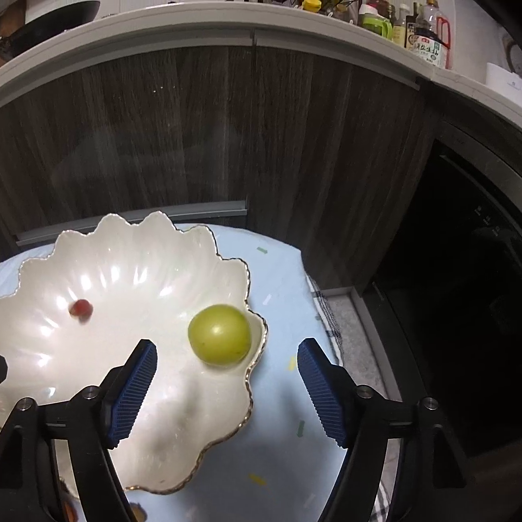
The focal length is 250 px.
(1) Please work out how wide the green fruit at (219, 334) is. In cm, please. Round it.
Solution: It measures about 5 centimetres.
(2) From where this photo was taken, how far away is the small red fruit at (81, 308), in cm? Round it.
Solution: That's 24 centimetres.
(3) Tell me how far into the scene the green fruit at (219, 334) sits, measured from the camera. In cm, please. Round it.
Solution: Depth: 17 centimetres.
